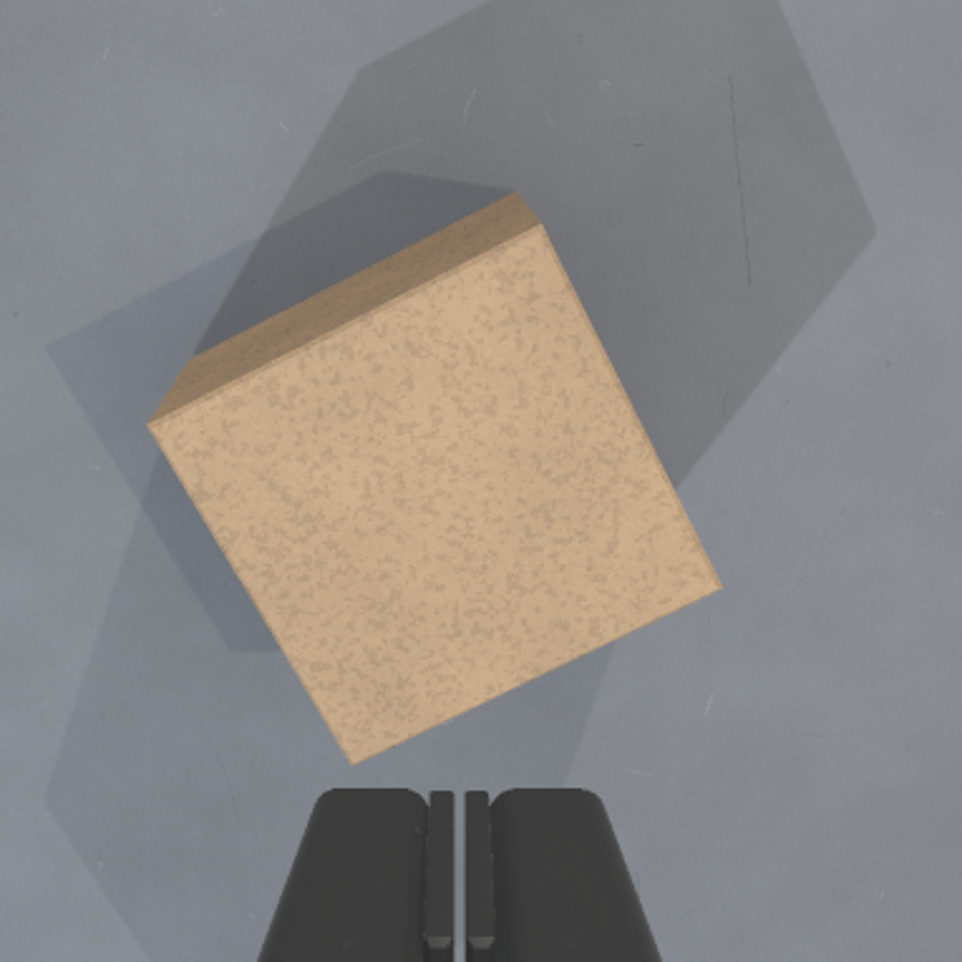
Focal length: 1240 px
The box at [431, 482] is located 0.10 m from the end effector's fingertips.
